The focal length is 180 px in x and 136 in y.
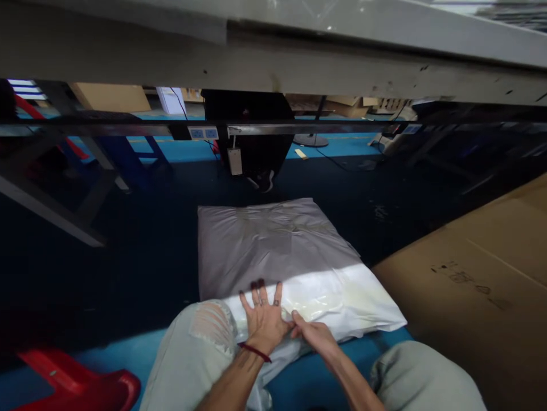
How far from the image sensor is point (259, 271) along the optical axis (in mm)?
497

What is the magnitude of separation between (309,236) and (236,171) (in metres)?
0.507

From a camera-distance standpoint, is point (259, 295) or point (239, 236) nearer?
point (259, 295)

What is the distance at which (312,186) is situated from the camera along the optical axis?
4.808 feet

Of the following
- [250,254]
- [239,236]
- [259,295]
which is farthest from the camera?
[239,236]

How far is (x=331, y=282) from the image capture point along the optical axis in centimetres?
48.7

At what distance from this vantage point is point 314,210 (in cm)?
74.9

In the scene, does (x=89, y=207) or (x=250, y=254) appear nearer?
(x=250, y=254)

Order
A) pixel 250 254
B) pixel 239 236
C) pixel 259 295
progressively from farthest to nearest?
pixel 239 236 > pixel 250 254 > pixel 259 295

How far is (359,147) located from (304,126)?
1.436 metres

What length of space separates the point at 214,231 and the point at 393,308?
59.7cm

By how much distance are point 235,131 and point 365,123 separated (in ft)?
1.837

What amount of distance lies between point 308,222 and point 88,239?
80.4 cm

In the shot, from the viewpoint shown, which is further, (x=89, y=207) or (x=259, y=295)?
(x=89, y=207)

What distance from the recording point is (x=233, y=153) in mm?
756

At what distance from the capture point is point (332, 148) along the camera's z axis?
1.741 metres

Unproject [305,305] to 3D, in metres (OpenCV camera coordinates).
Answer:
(0.078, 0.323, 0.440)

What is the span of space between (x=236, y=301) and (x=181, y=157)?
1164mm

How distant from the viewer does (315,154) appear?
159.8cm

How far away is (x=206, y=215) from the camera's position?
26.63 inches

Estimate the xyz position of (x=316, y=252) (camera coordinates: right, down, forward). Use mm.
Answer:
(134, 193, 562)

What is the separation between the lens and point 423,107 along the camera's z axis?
1.354 m

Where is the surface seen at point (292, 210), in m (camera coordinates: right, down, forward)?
(0.076, 0.029, 0.730)
